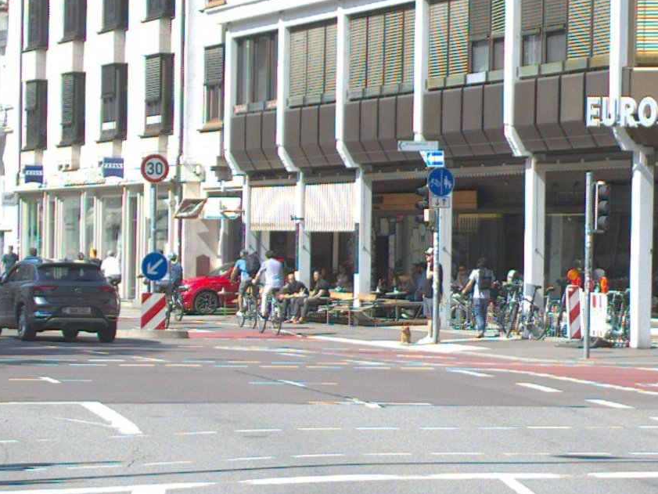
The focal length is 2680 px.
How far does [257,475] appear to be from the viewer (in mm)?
21425

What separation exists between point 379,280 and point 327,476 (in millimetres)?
48937

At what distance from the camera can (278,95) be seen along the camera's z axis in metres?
69.7

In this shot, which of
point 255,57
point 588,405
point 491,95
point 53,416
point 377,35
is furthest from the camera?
point 255,57

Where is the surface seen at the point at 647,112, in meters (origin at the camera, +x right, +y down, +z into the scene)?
(5.96, -2.51, 50.09)

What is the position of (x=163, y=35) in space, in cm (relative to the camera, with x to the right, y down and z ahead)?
(-483, -616, 7908)

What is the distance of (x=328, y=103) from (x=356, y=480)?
45.6m

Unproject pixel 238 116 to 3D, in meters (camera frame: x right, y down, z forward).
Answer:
(-2.48, -3.53, 73.42)

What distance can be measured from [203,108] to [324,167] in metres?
9.29

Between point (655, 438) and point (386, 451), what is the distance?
13.5ft

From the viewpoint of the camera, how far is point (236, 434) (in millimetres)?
26277

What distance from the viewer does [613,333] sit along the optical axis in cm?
5103

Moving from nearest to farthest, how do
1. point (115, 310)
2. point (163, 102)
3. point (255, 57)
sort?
point (115, 310) → point (255, 57) → point (163, 102)

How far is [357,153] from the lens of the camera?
64.0 m

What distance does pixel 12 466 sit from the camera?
22540 millimetres

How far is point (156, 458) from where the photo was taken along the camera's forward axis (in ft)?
76.8

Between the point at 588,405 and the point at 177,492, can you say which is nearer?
the point at 177,492

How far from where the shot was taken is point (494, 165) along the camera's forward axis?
5782 centimetres

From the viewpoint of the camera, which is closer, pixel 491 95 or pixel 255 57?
pixel 491 95

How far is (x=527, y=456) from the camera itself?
24105 mm

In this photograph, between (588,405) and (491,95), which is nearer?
(588,405)

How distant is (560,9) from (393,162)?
1064 cm

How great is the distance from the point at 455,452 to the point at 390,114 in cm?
3795
